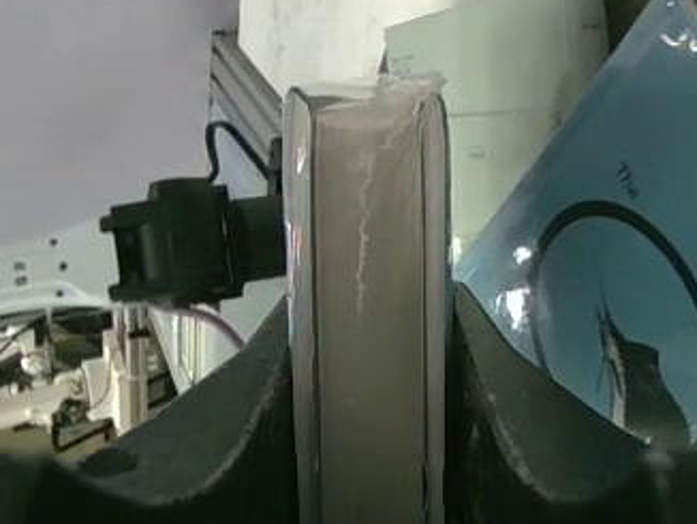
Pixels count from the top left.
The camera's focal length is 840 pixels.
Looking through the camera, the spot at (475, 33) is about 33.7 cm away.
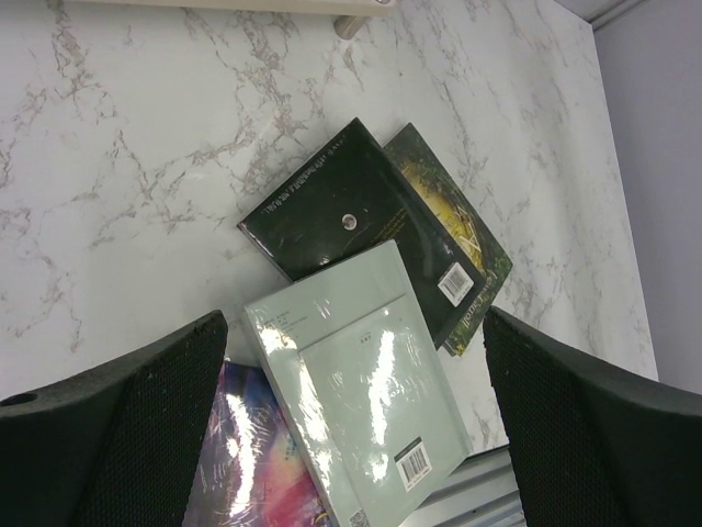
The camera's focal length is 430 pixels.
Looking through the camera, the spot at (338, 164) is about 38.5 cm away.
